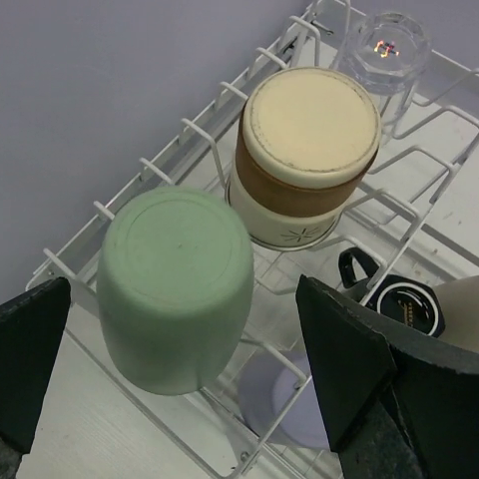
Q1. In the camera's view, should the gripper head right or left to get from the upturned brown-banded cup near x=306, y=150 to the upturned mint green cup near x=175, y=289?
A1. left

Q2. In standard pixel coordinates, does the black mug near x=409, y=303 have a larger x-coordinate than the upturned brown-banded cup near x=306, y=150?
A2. yes

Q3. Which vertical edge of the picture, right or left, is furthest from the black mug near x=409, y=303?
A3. left

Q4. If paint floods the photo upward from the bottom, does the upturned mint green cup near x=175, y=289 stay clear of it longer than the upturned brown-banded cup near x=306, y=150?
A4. no

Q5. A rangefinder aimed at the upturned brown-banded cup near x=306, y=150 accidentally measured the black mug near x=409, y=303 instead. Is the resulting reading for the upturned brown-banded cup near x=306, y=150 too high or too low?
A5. too high

